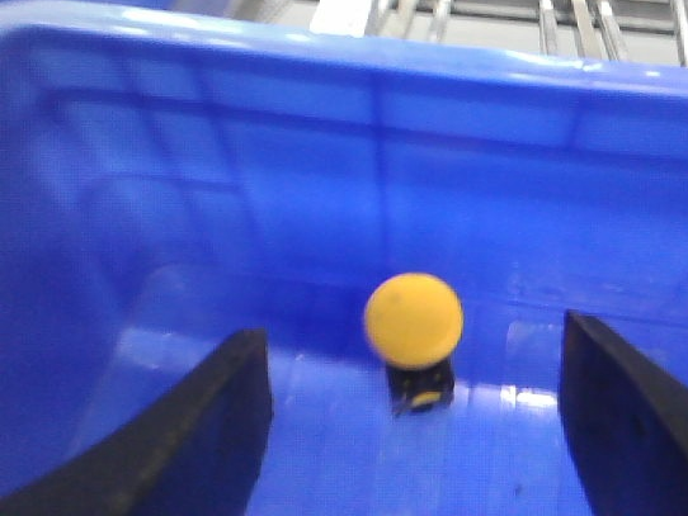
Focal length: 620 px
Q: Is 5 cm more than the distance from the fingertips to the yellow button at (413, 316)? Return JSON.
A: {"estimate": false}
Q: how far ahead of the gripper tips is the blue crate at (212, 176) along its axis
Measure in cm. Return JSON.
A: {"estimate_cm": 14.9}
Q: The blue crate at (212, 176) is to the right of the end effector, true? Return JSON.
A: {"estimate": false}
